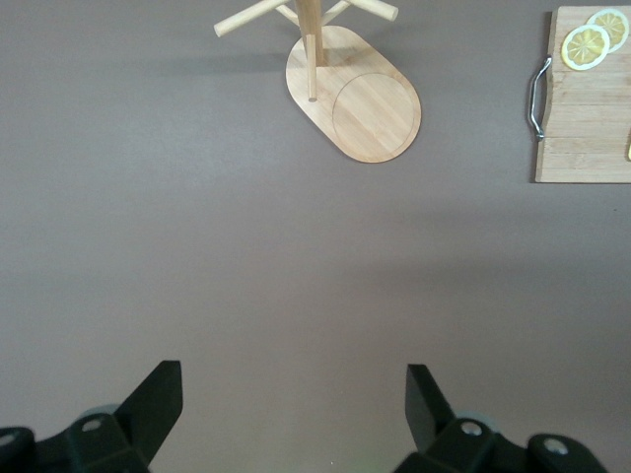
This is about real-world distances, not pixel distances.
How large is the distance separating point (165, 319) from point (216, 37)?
1.463 ft

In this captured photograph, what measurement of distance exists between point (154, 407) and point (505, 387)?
2.148ft

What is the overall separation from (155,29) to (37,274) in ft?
1.418

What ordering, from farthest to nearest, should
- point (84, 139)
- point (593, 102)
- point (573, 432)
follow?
point (573, 432) → point (84, 139) → point (593, 102)

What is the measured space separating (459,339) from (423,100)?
0.382 metres

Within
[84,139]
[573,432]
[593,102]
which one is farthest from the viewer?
[573,432]

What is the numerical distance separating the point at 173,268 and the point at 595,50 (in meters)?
0.694

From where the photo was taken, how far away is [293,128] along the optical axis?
57.3 centimetres

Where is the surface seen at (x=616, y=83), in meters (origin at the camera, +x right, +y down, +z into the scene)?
(0.420, -0.222, 0.534)

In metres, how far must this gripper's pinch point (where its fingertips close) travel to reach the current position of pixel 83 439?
0.084

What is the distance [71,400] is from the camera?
658mm

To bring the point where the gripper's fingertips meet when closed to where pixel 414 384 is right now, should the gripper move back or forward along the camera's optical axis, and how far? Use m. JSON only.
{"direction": "back", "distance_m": 0.028}

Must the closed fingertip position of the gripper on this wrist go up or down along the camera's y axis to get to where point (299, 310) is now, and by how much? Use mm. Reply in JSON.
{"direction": "down", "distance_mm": 52}

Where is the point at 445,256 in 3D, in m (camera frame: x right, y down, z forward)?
(0.199, 0.025, 0.600)

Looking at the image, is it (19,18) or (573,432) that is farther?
(573,432)

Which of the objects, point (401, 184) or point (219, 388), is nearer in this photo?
point (401, 184)

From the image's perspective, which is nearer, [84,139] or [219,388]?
[84,139]

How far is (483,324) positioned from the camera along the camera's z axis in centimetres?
61.7

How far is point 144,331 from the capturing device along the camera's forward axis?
633 millimetres

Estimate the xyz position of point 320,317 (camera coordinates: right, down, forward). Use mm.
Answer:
(4, 125, 622)

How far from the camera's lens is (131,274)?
617 mm

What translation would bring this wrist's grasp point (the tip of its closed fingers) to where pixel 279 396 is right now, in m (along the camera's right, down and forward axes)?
(-0.056, 0.203, 0.483)

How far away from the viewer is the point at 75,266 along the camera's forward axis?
2.025 feet

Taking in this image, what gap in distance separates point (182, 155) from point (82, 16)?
24.2cm

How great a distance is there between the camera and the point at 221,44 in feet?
1.824

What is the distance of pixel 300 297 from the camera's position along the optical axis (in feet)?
2.023

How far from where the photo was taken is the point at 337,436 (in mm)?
657
